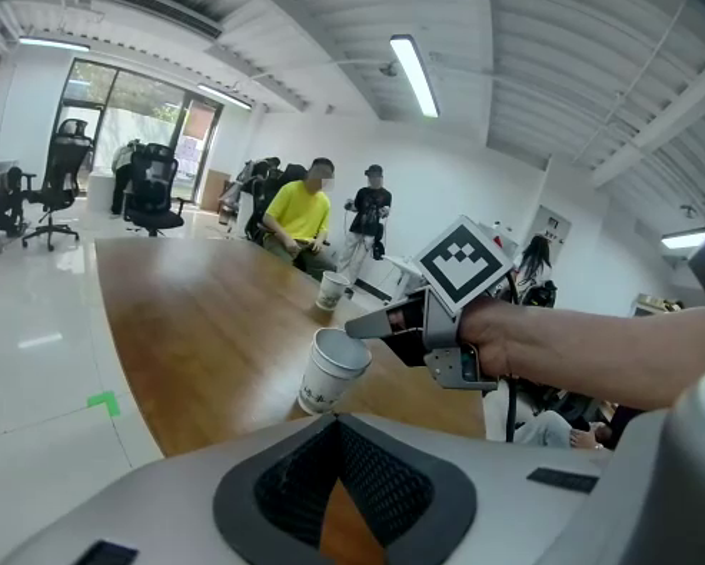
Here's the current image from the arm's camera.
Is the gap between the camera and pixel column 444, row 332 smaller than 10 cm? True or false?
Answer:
False
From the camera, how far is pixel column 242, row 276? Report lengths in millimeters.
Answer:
545
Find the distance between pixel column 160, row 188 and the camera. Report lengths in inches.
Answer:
64.0
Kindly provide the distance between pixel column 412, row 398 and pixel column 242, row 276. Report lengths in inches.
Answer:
20.0
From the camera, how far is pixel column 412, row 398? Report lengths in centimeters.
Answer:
36.7
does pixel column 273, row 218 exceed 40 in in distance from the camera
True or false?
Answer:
True
